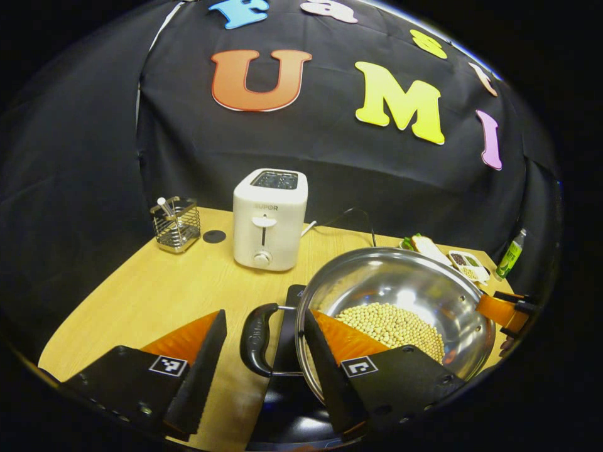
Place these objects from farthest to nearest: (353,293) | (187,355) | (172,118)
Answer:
(172,118)
(353,293)
(187,355)

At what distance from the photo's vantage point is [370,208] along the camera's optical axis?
65.7 cm

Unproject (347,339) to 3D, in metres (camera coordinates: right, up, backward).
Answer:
(0.028, -0.069, -0.091)

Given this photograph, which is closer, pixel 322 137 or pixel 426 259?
pixel 426 259

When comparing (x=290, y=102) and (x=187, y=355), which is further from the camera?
(x=290, y=102)

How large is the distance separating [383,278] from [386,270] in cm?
1.2

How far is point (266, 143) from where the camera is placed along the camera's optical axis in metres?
0.54

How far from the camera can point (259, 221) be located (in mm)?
320

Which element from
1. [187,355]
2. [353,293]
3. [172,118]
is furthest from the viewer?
[172,118]

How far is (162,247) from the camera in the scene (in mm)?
386

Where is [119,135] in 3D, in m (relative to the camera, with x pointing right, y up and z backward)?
(-0.537, 0.329, -0.361)

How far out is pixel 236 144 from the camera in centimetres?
53.1

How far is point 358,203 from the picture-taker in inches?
25.51

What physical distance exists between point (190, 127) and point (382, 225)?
747 mm

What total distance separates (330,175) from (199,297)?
1.692ft

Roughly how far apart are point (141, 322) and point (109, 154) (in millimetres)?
553

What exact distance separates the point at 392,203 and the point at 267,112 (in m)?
0.53

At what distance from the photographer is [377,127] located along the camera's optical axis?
52.8 cm

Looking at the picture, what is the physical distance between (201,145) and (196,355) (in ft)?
2.06

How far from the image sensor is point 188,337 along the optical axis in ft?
0.26

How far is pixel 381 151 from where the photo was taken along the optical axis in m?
0.57

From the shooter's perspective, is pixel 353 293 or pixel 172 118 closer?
pixel 353 293

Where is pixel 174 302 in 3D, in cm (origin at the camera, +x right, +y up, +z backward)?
(-22.2, -15.9, -28.4)
